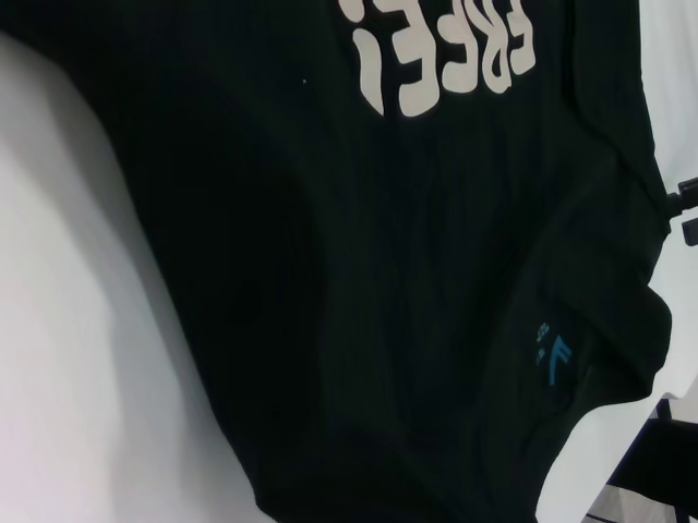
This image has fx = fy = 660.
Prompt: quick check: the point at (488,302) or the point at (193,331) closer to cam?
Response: point at (193,331)

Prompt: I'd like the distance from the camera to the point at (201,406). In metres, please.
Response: 0.180

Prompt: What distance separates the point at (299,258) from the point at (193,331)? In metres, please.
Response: 0.034

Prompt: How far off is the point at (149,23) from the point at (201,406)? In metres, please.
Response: 0.097

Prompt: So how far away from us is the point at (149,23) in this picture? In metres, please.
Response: 0.151

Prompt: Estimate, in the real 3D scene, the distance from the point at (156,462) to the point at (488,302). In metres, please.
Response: 0.167

